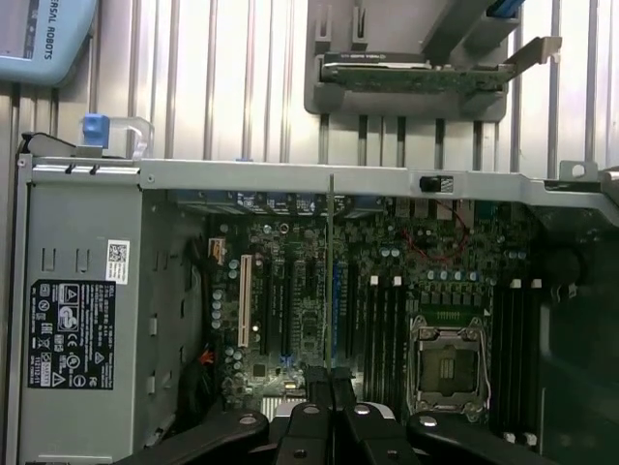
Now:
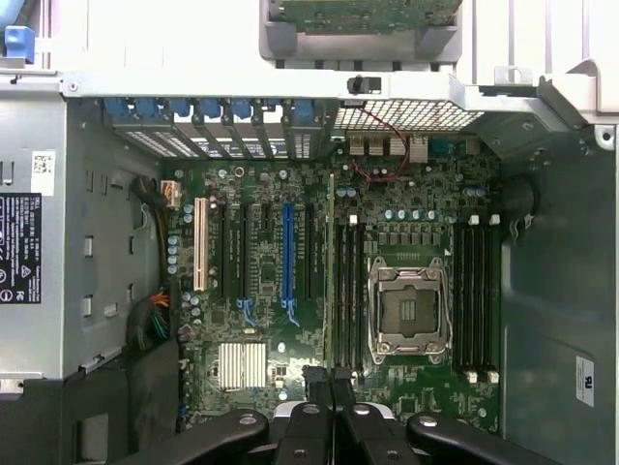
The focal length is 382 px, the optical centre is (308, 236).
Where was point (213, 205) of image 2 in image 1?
[258, 262]
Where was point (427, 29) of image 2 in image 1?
[474, 93]
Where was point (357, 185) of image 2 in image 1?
[400, 244]
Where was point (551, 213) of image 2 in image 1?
[601, 291]
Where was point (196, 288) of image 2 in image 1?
[240, 344]
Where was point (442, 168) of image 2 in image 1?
[484, 229]
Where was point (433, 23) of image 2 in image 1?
[482, 88]
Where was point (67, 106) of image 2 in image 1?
[142, 195]
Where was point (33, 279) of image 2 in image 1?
[106, 365]
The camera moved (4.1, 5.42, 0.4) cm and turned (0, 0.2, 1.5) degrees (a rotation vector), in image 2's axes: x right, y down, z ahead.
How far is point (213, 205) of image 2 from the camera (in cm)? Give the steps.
In image 1: (258, 262)
Lens distortion: small
With the camera's turn undone = (258, 262) rotated by (0, -0.2, -1.5) degrees = (257, 263)
Disparity in y = 263 − 205 = 58 px
Pixels from centre = 263 − 236 = 27 px
Depth = (focal length × move down − pixels from centre × move ahead) / disparity = (382 × 5.42 − 27 × 0.4) / 58 = (2070.44 − 10.8) / 58 = 2059.64 / 58 = 35.5 cm
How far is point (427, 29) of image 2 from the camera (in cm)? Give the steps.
In image 1: (474, 93)
Lens distortion: small
With the camera's turn undone = (474, 93) rotated by (0, -0.2, -1.5) degrees = (469, 89)
Disparity in y = 89 − 29 = 60 px
Pixels from centre = 89 − 236 = -147 px
Depth = (focal length × move down − pixels from centre × move ahead) / disparity = (382 × 5.42 − (-147) × 0.4) / 60 = (2070.44 − (-58.8)) / 60 = 2129.24 / 60 = 35.5 cm
